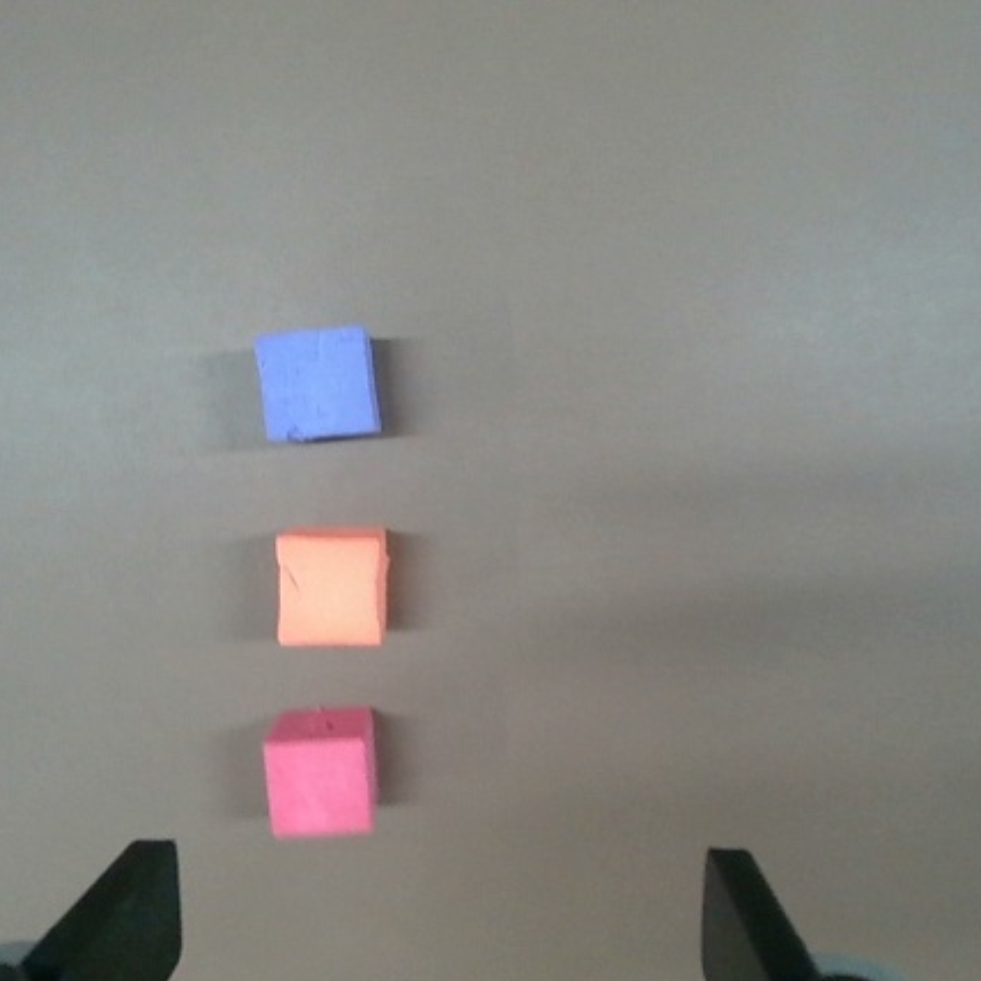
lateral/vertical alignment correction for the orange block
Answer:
Left 3.4 in, up 1.1 in.
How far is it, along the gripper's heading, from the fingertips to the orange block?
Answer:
Approx. 13.9 in.
